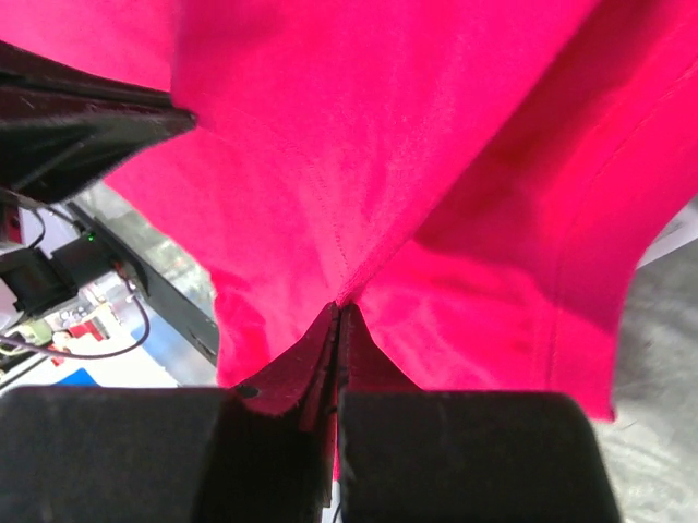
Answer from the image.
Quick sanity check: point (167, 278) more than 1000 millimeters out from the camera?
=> No.
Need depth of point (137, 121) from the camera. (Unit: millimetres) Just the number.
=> 187
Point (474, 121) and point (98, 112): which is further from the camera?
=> point (98, 112)
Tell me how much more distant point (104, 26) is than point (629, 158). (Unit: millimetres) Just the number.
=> 154
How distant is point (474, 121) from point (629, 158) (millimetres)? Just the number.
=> 39
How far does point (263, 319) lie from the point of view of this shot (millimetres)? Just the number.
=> 345
